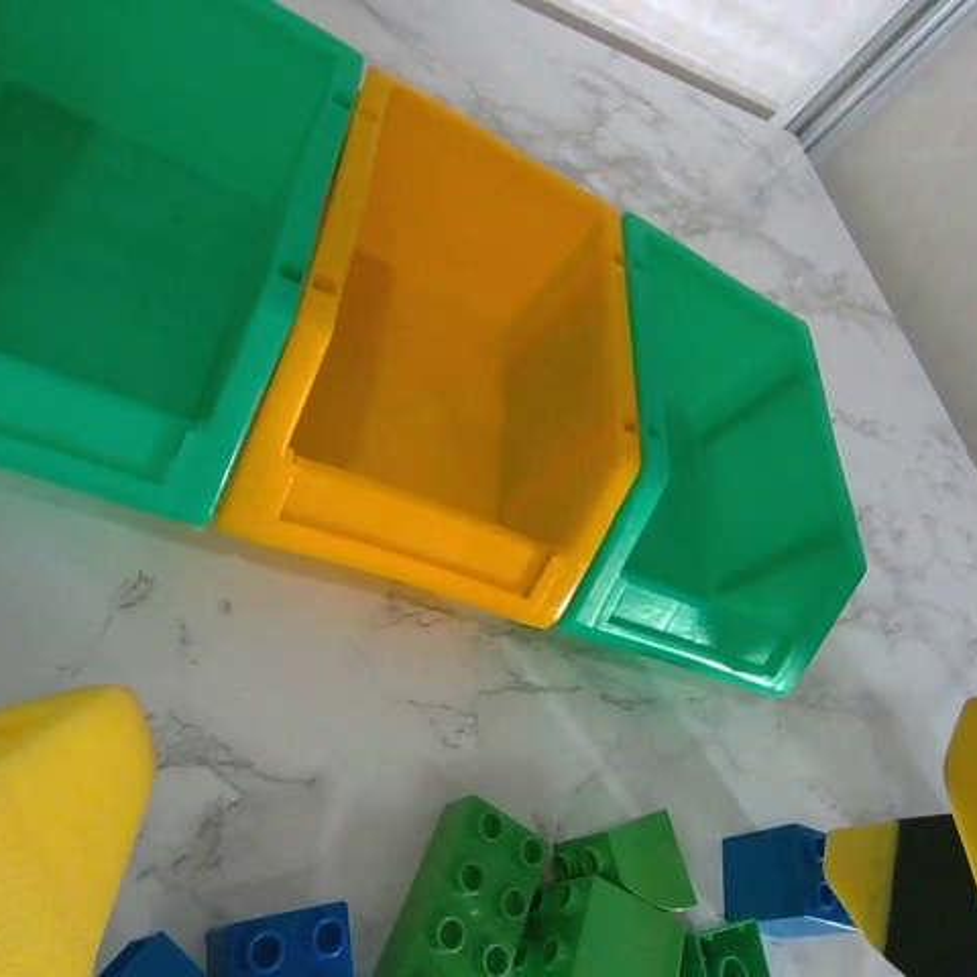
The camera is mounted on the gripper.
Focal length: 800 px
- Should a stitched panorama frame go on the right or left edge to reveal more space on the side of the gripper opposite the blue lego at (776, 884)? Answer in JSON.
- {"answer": "left"}
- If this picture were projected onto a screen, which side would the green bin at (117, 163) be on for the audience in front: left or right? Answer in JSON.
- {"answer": "left"}
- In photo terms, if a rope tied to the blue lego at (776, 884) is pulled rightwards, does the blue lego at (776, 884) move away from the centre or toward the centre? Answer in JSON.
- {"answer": "away from the centre"}
